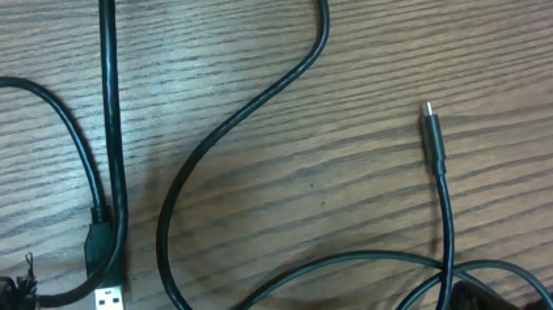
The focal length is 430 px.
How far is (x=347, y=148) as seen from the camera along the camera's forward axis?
8.34 inches

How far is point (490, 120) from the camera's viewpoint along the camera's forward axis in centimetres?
22.8

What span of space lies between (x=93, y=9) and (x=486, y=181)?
8.32 inches

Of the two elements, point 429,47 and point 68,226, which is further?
point 429,47

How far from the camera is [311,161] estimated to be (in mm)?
208

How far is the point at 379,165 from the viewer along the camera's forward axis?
216mm

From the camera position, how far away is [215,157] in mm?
198

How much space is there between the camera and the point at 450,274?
0.212m

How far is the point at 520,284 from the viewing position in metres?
0.235

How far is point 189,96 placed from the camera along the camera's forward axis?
0.639ft

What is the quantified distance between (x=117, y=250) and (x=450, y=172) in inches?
6.50

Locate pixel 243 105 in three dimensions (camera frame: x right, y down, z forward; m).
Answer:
(-0.016, -0.024, 0.200)

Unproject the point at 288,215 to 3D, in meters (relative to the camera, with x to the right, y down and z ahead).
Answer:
(0.006, 0.029, 0.206)

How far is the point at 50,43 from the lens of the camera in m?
0.181

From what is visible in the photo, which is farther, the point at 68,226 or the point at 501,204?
the point at 501,204

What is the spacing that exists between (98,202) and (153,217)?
0.026 metres

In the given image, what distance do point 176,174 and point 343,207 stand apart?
0.083m

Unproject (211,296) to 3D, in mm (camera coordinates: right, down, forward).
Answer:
(-31, 67, 200)

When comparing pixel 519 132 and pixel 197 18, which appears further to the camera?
pixel 519 132

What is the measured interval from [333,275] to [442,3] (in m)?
0.148

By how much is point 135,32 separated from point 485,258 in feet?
0.684
